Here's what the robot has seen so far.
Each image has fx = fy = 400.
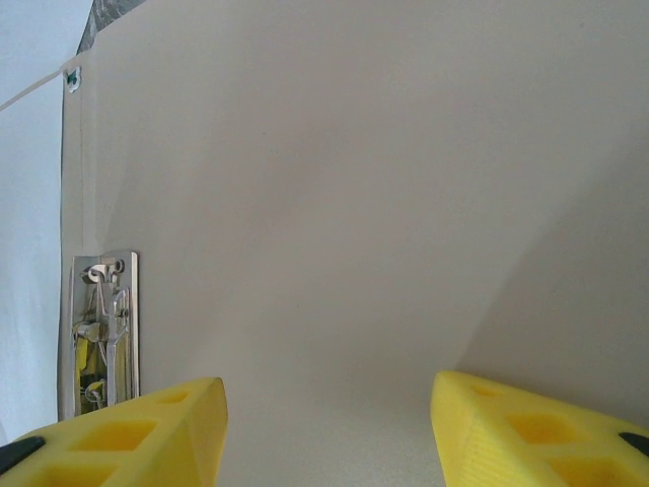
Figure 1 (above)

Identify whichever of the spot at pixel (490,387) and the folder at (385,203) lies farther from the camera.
The folder at (385,203).

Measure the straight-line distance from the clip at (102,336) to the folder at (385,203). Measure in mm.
137mm.

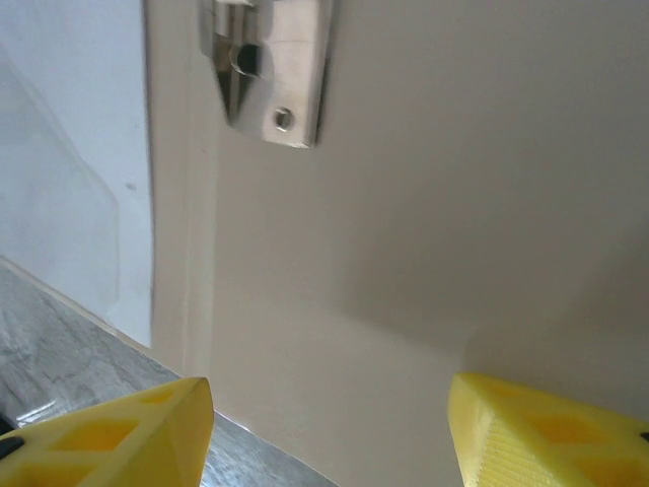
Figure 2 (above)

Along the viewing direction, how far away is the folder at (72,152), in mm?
174mm.

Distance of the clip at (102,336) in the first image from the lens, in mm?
168mm.

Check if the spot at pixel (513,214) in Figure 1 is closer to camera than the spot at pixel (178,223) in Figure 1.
Yes.

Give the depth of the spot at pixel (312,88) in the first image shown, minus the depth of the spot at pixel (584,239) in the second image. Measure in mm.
39mm.

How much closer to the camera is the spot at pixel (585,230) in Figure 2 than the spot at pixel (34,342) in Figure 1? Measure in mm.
136mm.

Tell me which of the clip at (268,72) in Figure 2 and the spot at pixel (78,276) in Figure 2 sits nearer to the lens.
The clip at (268,72) in Figure 2.

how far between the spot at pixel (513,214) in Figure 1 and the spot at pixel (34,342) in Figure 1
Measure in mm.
245mm.

